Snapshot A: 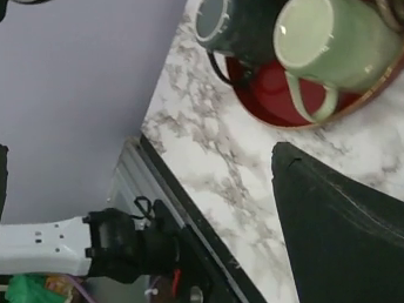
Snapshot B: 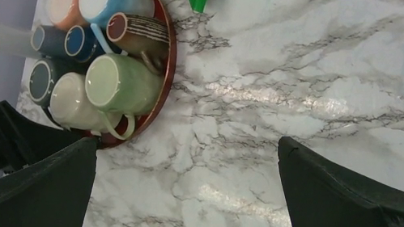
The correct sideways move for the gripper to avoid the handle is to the right.
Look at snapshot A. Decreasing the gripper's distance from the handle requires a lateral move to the right.
